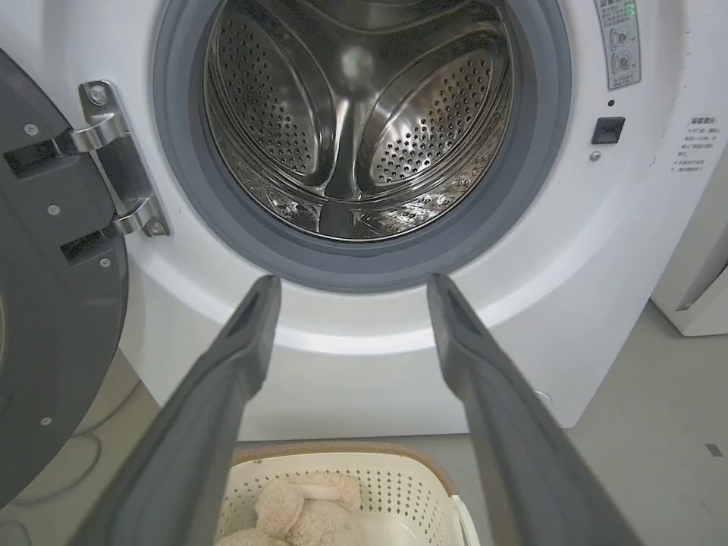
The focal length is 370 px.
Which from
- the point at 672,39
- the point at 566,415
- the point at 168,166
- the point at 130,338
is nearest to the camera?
the point at 672,39

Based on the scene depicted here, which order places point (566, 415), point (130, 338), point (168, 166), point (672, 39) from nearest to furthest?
1. point (672, 39)
2. point (168, 166)
3. point (130, 338)
4. point (566, 415)

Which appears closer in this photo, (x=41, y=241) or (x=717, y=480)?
(x=41, y=241)

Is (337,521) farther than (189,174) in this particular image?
Yes

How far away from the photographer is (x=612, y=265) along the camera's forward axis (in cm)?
37.3

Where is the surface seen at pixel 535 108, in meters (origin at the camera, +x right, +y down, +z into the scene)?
(0.140, -0.135, 0.300)

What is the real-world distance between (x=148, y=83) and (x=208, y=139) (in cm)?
7.0

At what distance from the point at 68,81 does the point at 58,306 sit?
17.8 centimetres

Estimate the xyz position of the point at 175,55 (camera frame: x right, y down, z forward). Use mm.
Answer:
(-142, -163, 269)

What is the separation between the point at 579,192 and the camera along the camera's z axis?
345 mm

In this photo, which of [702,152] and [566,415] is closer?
[702,152]

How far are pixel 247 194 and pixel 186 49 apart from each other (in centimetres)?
17.6

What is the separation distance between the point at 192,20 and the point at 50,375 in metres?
0.311

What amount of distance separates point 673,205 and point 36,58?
0.530m

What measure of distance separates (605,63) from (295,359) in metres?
0.422

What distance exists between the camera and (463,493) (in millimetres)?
536

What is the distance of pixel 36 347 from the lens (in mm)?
293

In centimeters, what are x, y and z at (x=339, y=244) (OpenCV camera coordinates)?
(-3.3, -3.6, 47.1)

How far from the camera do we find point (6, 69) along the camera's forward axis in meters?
0.223

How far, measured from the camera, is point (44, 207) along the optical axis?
0.853 ft

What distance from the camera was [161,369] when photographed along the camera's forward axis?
47.1 centimetres

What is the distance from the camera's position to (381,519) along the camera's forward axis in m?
0.492

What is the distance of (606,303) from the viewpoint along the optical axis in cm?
40.6
